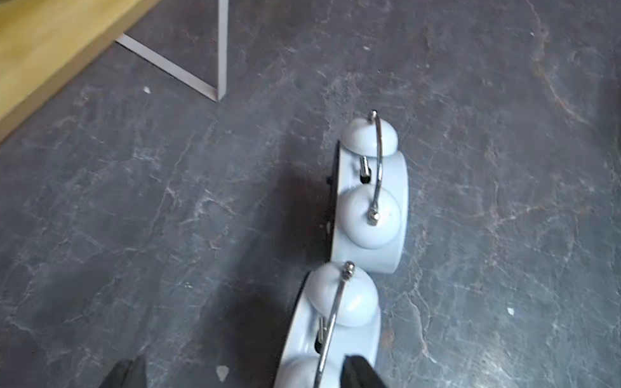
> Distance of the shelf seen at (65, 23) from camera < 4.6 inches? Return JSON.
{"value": false}
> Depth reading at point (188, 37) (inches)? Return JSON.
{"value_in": 16.7}
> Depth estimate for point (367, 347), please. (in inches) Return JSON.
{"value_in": 9.2}
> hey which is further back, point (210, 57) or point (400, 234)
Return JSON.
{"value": "point (210, 57)"}
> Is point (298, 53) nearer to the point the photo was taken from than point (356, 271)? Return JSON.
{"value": false}
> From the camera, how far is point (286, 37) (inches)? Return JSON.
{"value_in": 17.6}
